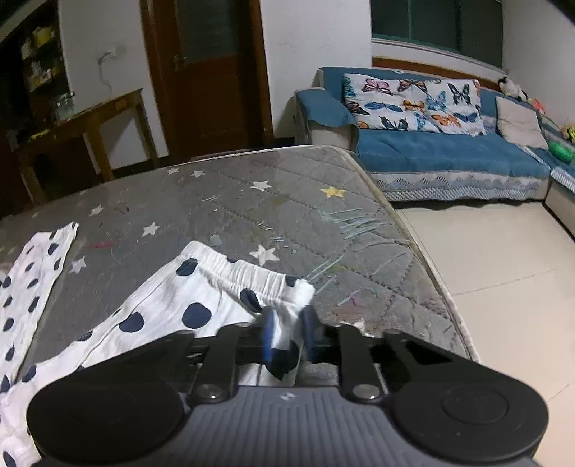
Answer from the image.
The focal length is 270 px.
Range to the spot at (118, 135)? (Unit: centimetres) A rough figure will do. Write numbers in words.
one hundred seventy-eight centimetres

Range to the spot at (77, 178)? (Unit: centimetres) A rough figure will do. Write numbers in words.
one hundred ninety-three centimetres

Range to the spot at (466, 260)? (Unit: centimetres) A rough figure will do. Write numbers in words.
one hundred six centimetres

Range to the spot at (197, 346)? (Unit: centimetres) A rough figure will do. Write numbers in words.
eight centimetres

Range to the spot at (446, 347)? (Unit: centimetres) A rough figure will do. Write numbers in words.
fourteen centimetres

